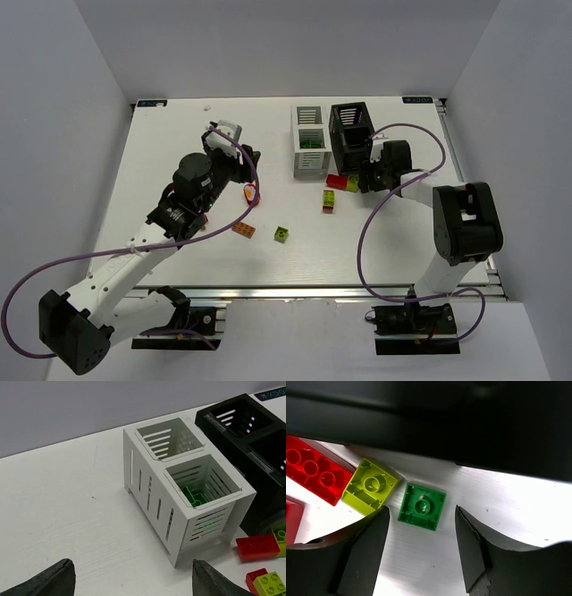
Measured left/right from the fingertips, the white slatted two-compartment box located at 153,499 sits 18 mm to the right.
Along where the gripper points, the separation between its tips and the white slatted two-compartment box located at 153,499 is 240 mm.
